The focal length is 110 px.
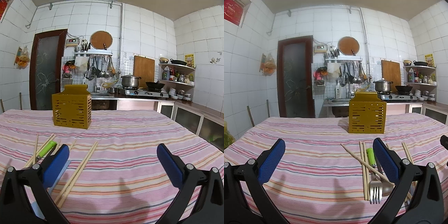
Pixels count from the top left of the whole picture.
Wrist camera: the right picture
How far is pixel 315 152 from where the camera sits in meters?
0.295

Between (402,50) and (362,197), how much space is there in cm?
247.1

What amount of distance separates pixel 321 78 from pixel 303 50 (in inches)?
24.56

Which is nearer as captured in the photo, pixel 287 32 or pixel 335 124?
pixel 335 124

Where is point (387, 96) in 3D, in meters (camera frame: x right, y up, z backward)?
(0.686, 0.196, -1.280)

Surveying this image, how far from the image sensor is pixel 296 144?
32.9cm

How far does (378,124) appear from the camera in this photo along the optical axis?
40.9 cm

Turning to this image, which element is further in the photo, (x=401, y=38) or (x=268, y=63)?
(x=401, y=38)

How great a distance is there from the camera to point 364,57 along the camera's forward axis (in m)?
1.626

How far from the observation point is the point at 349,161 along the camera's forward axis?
25.4 cm

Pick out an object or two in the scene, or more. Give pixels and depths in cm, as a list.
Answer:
- pink striped cloth [311, 138]: 38.2 cm
- yellow slotted caddy [367, 117]: 41.1 cm
- fork [376, 189]: 15.3 cm
- spoon bowl [387, 189]: 14.9 cm
- green handle [371, 156]: 25.9 cm

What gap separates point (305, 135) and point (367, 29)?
211.6 cm

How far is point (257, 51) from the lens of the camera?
46.60 inches

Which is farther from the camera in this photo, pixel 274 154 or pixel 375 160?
pixel 375 160

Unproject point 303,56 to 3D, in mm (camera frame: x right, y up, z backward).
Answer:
(-544, 950, -1566)

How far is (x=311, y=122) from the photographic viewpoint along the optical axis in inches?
21.56

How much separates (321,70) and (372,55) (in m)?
0.947

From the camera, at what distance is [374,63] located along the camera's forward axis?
1659mm
